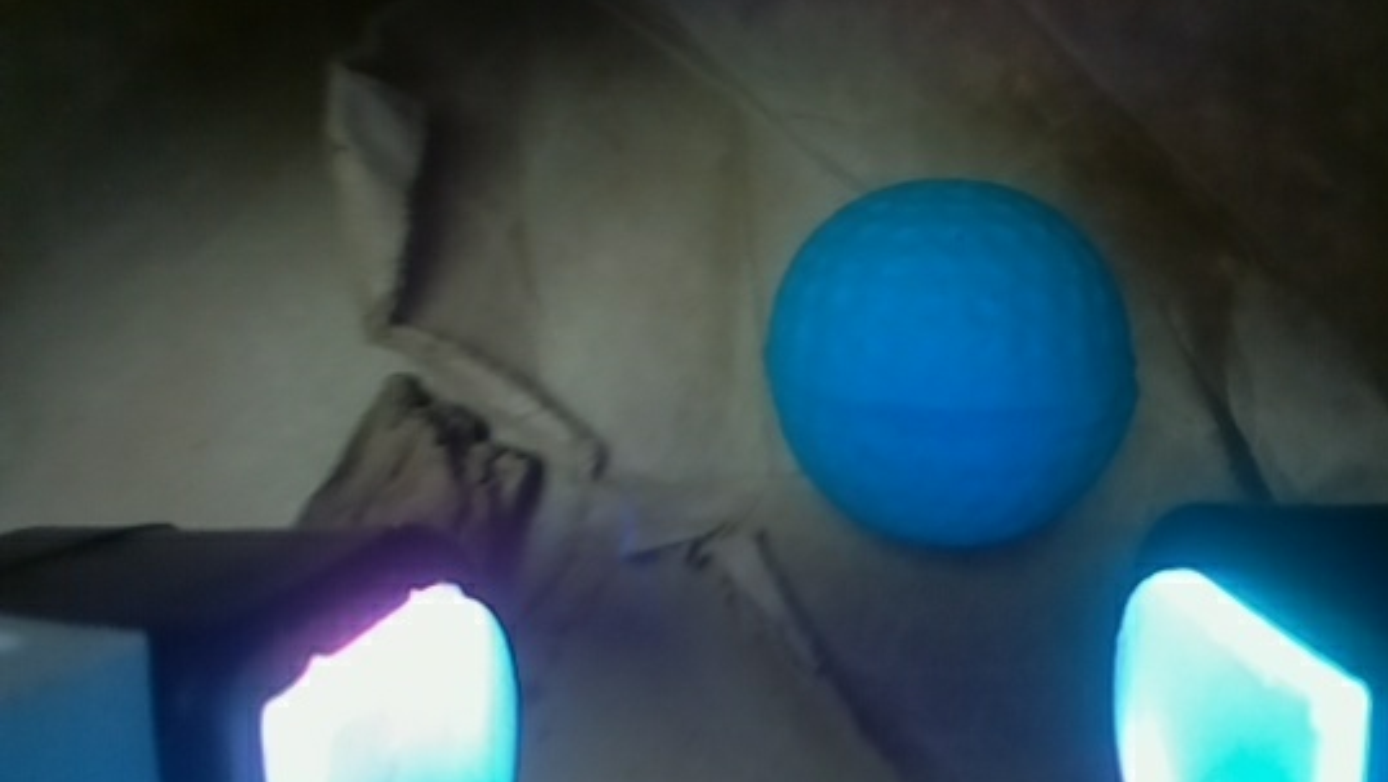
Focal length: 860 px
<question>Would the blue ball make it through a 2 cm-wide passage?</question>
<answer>no</answer>
